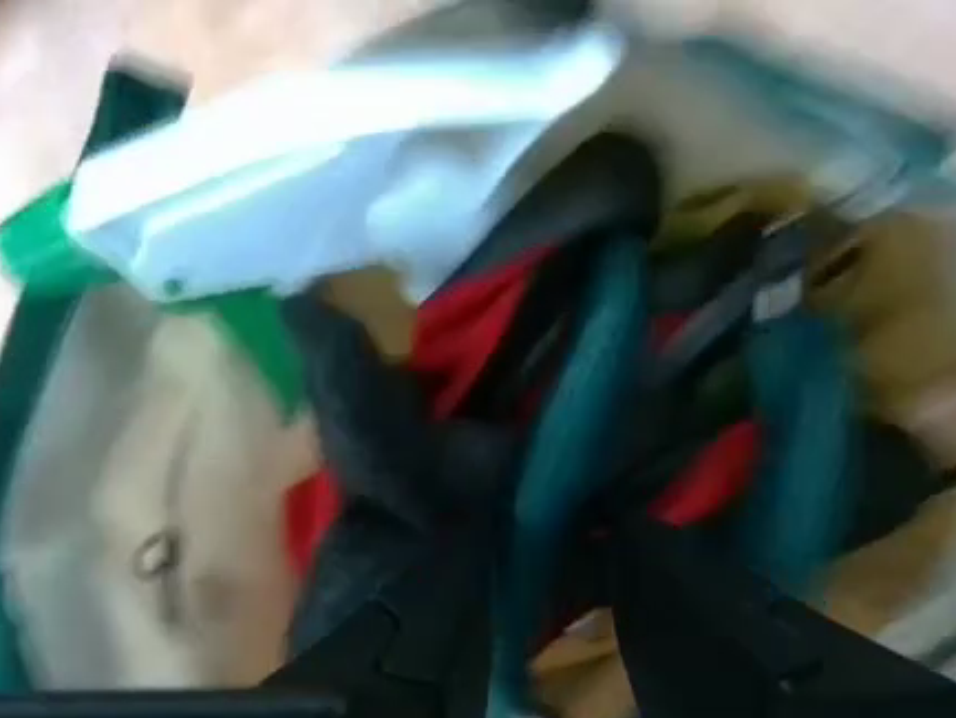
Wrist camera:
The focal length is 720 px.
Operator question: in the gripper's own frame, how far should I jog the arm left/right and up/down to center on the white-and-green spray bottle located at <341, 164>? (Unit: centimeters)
3.0 left; 5.3 up
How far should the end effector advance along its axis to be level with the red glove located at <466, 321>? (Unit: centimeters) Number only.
2.3
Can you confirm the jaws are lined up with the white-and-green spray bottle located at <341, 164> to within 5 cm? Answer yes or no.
No.
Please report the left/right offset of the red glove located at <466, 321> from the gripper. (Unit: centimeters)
1.2 left
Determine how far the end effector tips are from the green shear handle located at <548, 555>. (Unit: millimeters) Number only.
4
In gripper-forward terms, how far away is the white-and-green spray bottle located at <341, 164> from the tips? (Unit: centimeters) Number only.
1.4
